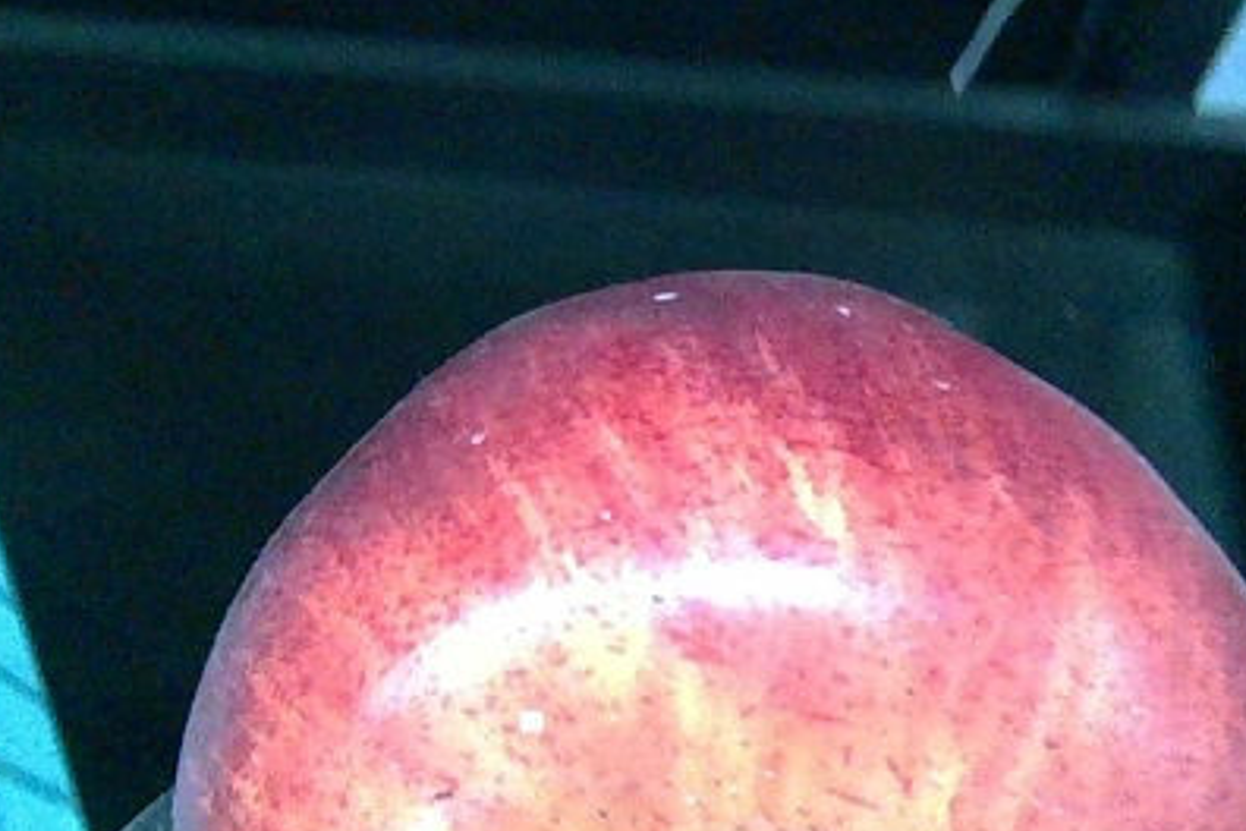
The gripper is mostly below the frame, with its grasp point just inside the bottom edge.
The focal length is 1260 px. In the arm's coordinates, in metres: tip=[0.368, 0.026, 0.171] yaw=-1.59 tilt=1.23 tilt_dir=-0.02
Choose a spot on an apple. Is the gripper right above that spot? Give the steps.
Apple: at (753, 706)
Going straight down, the gripper lands at: (709, 816)
Gap right in the image ≈ -0.003 m
Gap up in the image ≈ -0.016 m, ignoring height (the point only appears above the landing spot because of the viewpoint)
Image right, in the arm's axes = (cos(yaw), sin(yaw)) = (cos(-1.59), sin(-1.59)) = (-0.019, -1.000)
Image up, in the arm's axes = (-sin(yaw), cos(yaw)) = (1.000, -0.019)
Move = gap right × image right + gap up × image up = -0.003 × (-0.019, -1.000) + (-0.016) × (1.000, -0.019) = (-0.016, 0.003) m
Target = tip + move = (0.368, 0.026) + (-0.016, 0.003) = (0.352, 0.029) m
Length of the move = √((-0.016)² + 0.003²) = 0.016 m
Lined up (within 0.02 m)? 0.016 < 0.02, so yes
